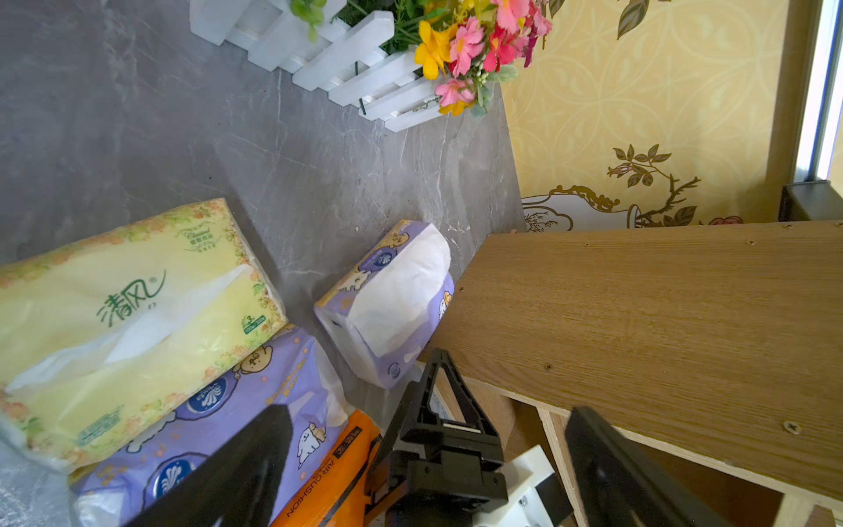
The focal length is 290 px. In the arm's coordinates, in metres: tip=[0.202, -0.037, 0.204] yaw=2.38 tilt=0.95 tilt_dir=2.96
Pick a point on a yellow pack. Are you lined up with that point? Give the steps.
Yellow pack: at (127, 310)
Going straight down, the gripper lands at: (248, 336)
Error right in the picture ≈ -0.057 m
Error up in the picture ≈ 0.025 m
Picture right, in the arm's axes = (cos(yaw), sin(yaw)) = (cos(2.38), sin(2.38)) = (-0.724, 0.690)
Picture up, in the arm's axes = (-sin(yaw), cos(yaw)) = (-0.690, -0.724)
Move = error right × picture right + error up × picture up = -0.057 × (-0.724, 0.690) + 0.025 × (-0.690, -0.724) = (0.024, -0.057) m
New position = tip + move = (0.202, -0.037) + (0.024, -0.057) = (0.226, -0.094) m
Length of the move = √(0.024² + (-0.057)²) = 0.062 m
Lined up (within 0.02 m)? 0.062 ≥ 0.02, so no
